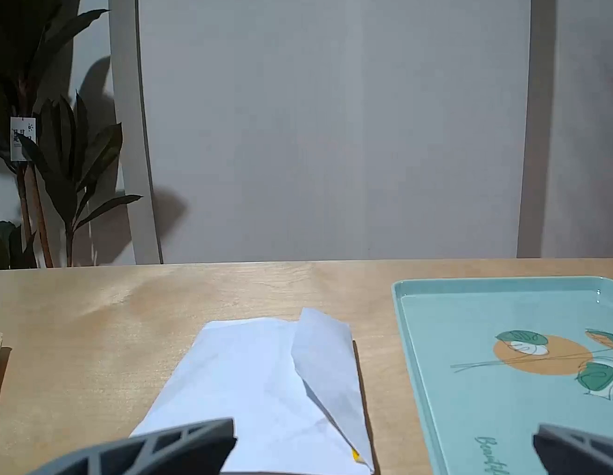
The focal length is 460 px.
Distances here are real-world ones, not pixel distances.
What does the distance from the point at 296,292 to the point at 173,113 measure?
53.84 inches

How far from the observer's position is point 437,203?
1.46m

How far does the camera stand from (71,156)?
1.43 meters

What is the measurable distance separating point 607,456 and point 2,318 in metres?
0.56

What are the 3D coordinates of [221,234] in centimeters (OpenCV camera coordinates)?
(-32.1, -1.7, 175.1)

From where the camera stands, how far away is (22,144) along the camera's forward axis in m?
1.34

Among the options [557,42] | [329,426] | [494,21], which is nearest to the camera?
[329,426]

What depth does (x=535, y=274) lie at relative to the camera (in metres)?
0.51

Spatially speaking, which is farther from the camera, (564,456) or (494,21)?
(494,21)

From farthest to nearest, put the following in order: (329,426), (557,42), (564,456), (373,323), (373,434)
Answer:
(557,42) > (373,323) > (373,434) > (329,426) > (564,456)

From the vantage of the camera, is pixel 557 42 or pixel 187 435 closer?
pixel 187 435

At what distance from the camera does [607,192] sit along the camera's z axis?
5.076 feet

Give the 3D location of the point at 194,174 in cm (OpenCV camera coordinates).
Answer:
(-40.8, -23.1, 172.0)

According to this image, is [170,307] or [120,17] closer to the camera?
[170,307]

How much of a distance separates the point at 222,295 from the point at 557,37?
157.8cm

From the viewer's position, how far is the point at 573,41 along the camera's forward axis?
1.48 meters

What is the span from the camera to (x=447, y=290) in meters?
0.45

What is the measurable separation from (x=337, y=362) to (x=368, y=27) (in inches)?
52.52

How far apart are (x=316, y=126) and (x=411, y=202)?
1.440ft

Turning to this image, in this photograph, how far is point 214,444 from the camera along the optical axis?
9.7cm

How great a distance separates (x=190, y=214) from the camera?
1750 millimetres

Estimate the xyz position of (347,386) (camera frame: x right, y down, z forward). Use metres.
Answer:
(0.022, 0.085, 0.255)

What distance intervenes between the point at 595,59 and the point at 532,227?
2.116 ft
